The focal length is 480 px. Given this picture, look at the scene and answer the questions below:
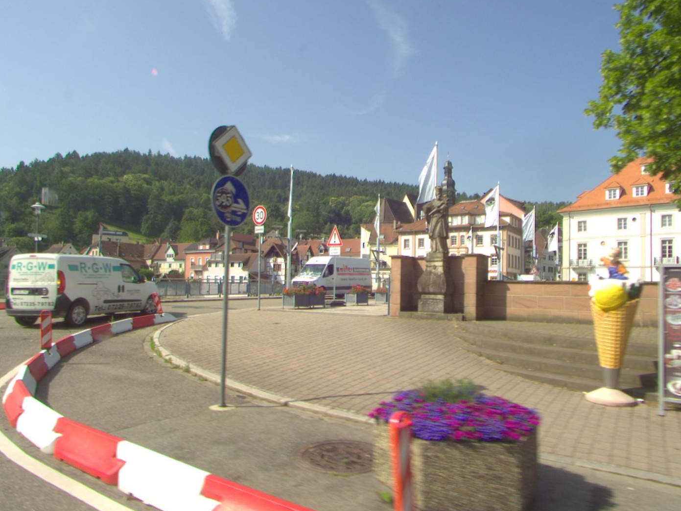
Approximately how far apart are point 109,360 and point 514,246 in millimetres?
77622

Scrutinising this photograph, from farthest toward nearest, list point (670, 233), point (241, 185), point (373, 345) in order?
point (670, 233), point (373, 345), point (241, 185)

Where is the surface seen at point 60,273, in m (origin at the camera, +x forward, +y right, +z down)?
(11.97, -6.94, 0.42)

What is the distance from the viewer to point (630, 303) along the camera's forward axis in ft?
19.6

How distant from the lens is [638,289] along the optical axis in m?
5.99

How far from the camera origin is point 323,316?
43.8 ft

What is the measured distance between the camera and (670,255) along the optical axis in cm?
5930

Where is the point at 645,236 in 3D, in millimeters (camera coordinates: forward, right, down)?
(54929, 35077, -2089)

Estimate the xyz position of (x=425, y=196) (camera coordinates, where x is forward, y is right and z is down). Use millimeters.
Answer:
(27701, 4919, -3282)

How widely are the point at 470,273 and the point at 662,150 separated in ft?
17.9

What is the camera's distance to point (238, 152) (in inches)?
229

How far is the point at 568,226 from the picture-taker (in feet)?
200

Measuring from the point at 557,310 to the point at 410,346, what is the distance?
4330mm

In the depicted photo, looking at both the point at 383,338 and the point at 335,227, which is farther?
the point at 335,227

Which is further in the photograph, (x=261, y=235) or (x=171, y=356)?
(x=261, y=235)

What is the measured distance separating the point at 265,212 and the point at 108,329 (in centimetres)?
604

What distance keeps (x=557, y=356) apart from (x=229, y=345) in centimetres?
587

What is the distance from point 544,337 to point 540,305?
3.40 m

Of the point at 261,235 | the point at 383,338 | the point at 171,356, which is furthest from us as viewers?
the point at 261,235

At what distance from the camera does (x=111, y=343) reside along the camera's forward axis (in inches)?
391

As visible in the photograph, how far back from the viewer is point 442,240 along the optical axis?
1277 cm

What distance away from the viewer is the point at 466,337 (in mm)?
9863

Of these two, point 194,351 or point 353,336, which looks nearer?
point 194,351
